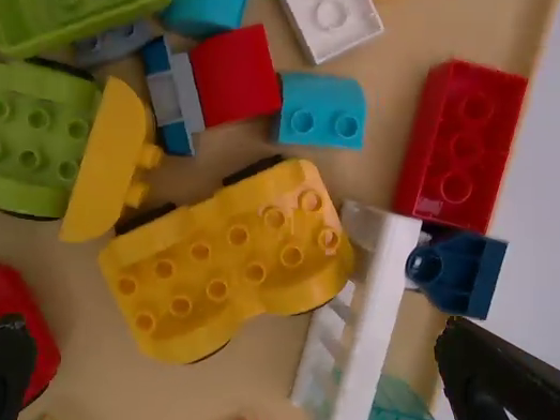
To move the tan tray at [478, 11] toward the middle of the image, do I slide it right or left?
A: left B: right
A
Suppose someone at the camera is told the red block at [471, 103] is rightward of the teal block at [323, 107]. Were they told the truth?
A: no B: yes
B
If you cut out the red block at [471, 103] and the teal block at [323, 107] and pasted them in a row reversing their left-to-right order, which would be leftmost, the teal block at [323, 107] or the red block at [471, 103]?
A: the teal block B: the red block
B
